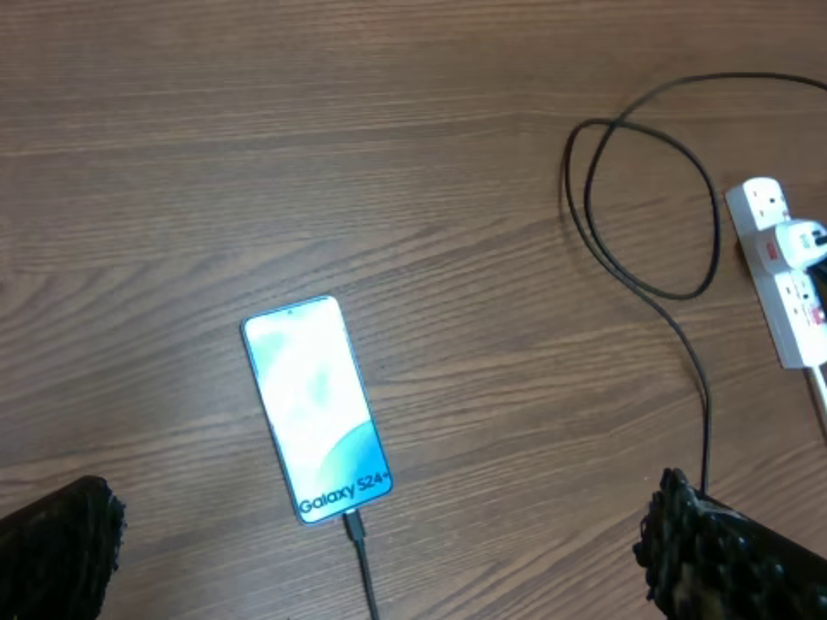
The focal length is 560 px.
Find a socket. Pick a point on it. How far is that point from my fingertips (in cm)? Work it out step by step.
Where the fingertips would meet: at (385, 509), depth ~ 9.5 cm
Socket: at (800, 329), depth ~ 57.8 cm
Forward = object depth - fingertip depth = 57.8 - 9.5 = 48.3 cm
Right of the fingertips ~ 42.7 cm
Down from the fingertips ~ -1.4 cm
Straight-line distance = sqrt(forward**2 + right**2 + down**2) = sqrt(48.3**2 + 42.7**2 + (-1.4)**2) = 64.5 cm
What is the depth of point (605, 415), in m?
0.511
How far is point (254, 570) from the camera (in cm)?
39.2
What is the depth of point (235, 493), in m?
0.397
